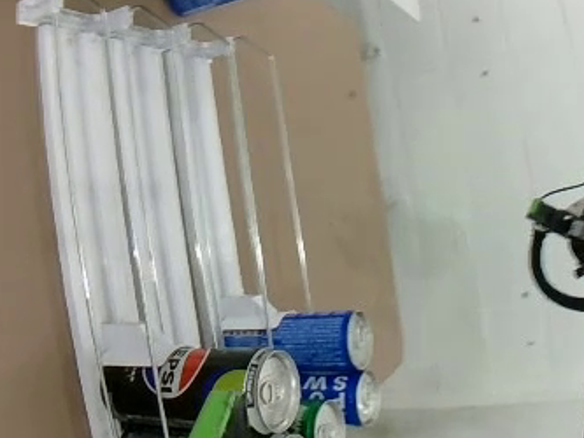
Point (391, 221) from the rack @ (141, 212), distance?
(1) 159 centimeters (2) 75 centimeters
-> (1)
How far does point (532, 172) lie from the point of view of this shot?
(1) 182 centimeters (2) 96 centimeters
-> (1)
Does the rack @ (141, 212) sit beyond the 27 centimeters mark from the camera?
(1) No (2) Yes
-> (2)
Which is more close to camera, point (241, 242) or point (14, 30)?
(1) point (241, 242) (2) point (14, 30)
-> (2)
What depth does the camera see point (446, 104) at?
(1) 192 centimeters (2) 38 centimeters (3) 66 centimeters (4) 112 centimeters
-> (1)
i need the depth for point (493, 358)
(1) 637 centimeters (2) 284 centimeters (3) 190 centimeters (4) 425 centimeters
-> (3)
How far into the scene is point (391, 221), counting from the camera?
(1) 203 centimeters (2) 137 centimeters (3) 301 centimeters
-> (1)
